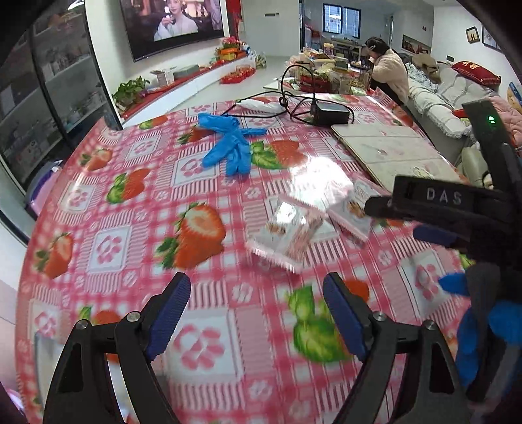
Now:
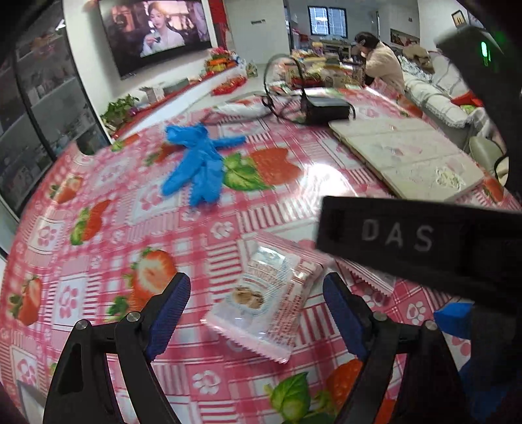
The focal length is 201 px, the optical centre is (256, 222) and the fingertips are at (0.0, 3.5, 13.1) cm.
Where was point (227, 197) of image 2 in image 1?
[255, 171]
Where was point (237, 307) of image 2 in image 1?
[269, 234]
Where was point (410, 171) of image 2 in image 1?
[390, 167]
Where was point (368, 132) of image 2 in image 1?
[361, 135]
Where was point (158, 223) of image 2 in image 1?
[199, 186]
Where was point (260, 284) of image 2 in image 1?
[283, 222]
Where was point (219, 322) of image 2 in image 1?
[256, 245]
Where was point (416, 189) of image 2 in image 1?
[391, 180]
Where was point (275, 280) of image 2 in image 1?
[292, 221]
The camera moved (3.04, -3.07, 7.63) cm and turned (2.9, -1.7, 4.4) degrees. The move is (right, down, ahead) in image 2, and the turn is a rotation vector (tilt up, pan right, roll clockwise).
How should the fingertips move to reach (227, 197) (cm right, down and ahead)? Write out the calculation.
Same point in image 1: (255, 171)
Lens distortion: small
With the camera's turn undone = (255, 171) rotated by (-2.9, 1.7, -4.4) degrees = (257, 182)
Disparity in x = 257 - 227 = 30 px
Pixels from centre = 257 - 256 = 1 px
Depth = (focal length · move right - pixels from centre · move ahead) / disparity = (201 · 3.04 - 1 · 7.63) / 30 = (611.04 - 7.63) / 30 = 603.41 / 30 = 20.1 cm
Right of the camera = (x - centre x) · depth / focal length = (227 - 256) · 20.1 / 201 = -2.9 cm
Down from the camera = (y - centre y) · depth / focal length = (197 - 222) · 20.1 / 201 = -2.5 cm
Offset = (right, down, depth) - fingertips = (-2.9, -2.5, 20.1) - (0.0, 3.5, 13.1) = (-2.9, -6.0, 7.0) cm
Between the fingers? no
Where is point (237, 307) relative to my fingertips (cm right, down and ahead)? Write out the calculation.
Same point in image 1: (269, 234)
Lens distortion: too large to triangulate
Estimated depth ≈ 11.4 cm
Right of the camera ≈ -1.1 cm
Down from the camera ≈ 5.1 cm
Offset = (right, down, depth) - fingertips = (-1.1, 5.1, 11.4) - (0.0, 3.5, 13.1) = (-1.1, 1.6, -1.7) cm
Between the fingers? maybe
